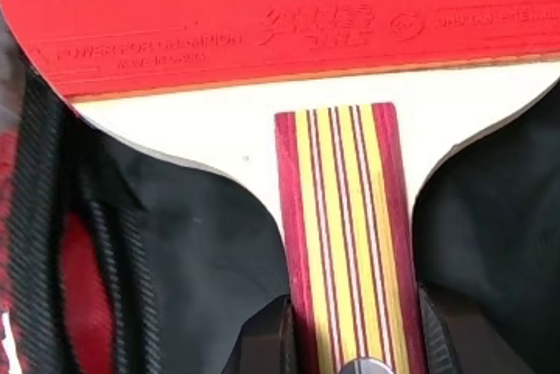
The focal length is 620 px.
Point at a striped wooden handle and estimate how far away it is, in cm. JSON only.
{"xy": [346, 264], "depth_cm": 12.7}
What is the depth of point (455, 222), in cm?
14.3
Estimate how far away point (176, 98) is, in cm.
13.4
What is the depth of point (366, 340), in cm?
12.5
